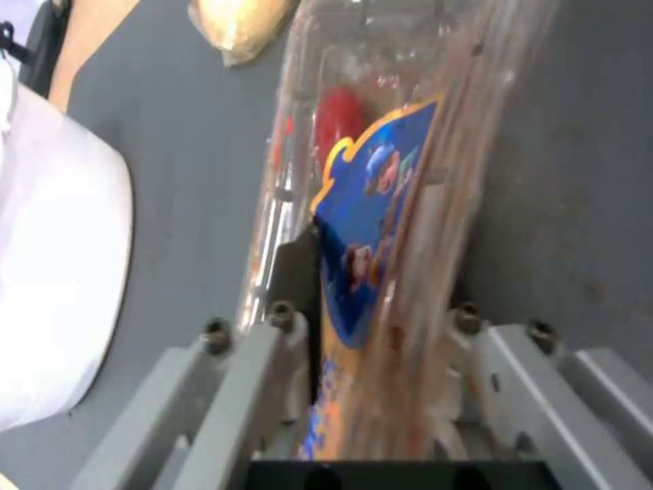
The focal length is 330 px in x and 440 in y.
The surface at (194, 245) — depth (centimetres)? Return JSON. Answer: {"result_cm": 22}
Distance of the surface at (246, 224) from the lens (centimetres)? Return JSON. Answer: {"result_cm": 19}
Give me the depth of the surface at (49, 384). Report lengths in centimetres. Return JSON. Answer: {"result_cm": 24}
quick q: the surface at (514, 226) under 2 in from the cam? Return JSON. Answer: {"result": false}
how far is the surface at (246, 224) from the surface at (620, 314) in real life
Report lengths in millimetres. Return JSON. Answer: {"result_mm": 167}
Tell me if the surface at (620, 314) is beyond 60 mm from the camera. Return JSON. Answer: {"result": true}
